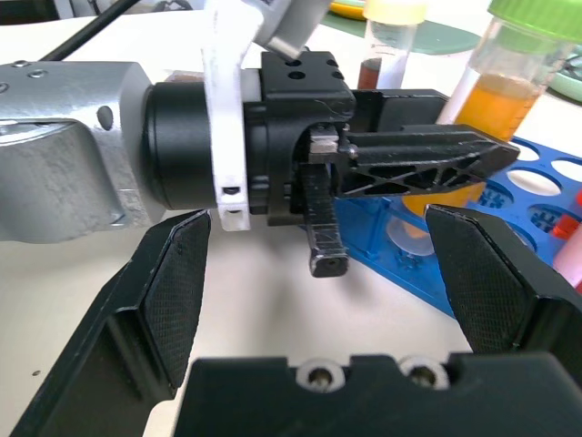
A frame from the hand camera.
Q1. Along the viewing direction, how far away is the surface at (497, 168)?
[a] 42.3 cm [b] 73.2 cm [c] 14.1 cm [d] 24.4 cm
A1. [c]

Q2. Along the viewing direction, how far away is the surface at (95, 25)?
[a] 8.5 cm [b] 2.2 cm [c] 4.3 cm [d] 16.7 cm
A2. [d]

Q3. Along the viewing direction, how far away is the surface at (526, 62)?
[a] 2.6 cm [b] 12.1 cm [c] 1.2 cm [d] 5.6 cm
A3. [b]

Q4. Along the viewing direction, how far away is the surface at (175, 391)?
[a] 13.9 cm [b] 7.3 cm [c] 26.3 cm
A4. [b]

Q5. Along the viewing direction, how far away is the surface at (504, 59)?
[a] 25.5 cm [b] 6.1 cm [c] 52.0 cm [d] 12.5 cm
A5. [d]

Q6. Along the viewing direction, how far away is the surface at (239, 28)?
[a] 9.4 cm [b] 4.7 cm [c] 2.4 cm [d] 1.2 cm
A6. [a]

